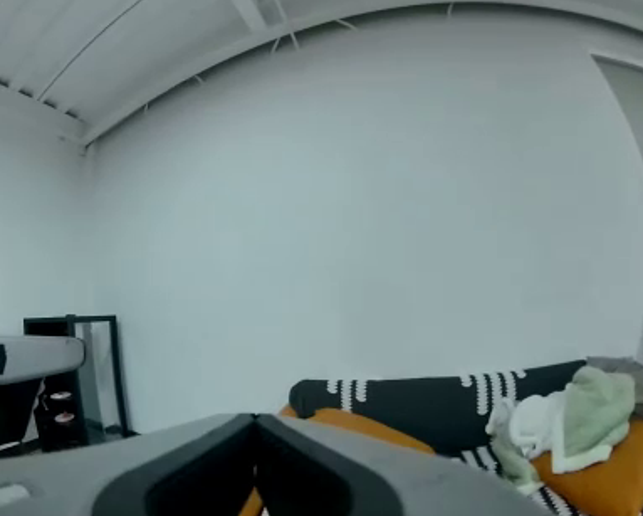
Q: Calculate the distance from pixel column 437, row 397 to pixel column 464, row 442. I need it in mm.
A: Just about 227 millimeters.
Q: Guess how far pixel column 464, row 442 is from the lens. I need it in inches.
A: 34.0 inches, roughly.
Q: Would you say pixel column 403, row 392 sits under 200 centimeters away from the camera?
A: yes
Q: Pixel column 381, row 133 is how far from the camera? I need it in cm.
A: The camera is 126.2 centimeters from pixel column 381, row 133.
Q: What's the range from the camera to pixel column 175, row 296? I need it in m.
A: Approximately 1.327 meters.
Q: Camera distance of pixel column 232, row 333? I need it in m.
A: Depth: 1.231 meters.
